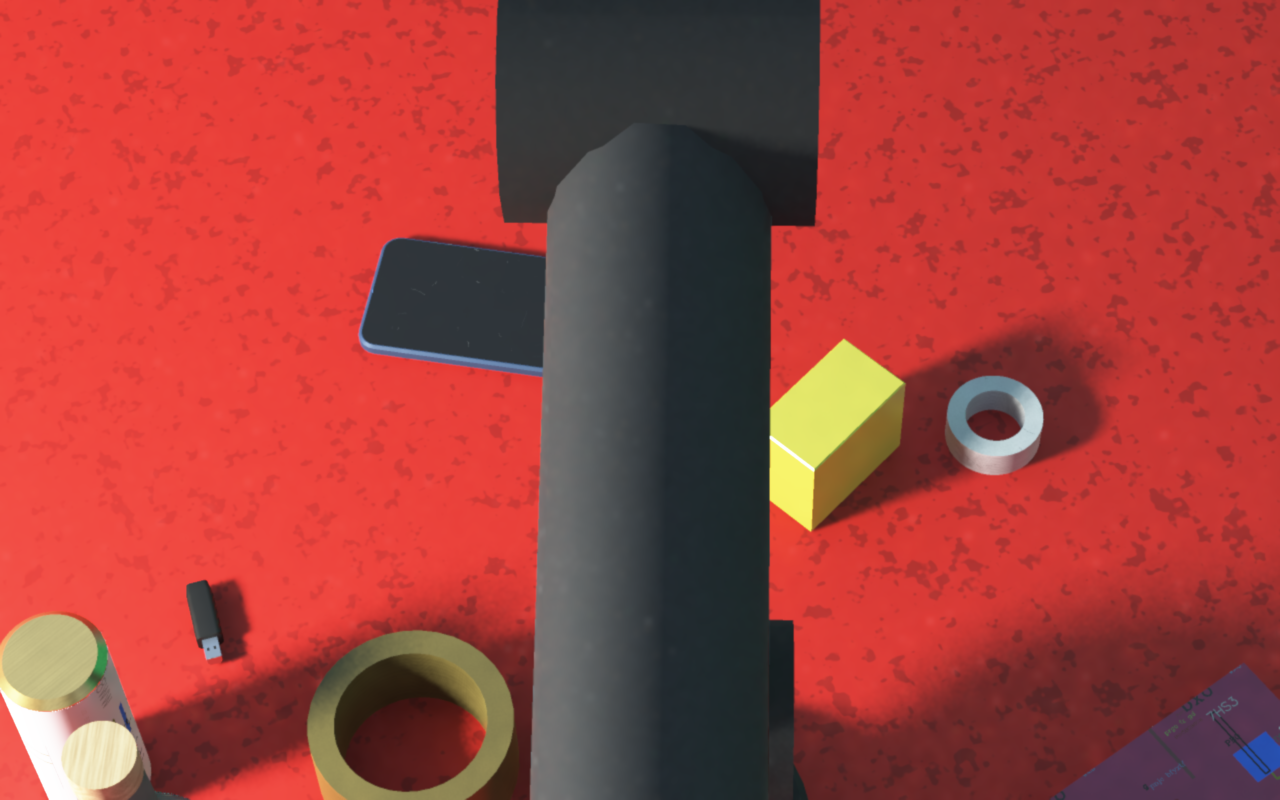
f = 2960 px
Is point (678,390) farther from the camera than the plug at (205,620), or is it the other way around?
My answer is the plug at (205,620).
Depth estimate for the can at (61,689), please.
1.37 meters.
Of the two, point (524,262) and point (744,566), which one is farther back?
Point (524,262) is further.
What's the 3D distance point (744,566) to the box at (832,432)?
Looks like 0.58 meters.
the depth at point (524,474)?
1.59 meters, roughly.
Distance of the can at (61,689) relative to the plug at (205,620)?
Somewhere around 0.16 meters.
quick q: the box at (832,432) under 3.2 meters from the cam? True or false?
True.
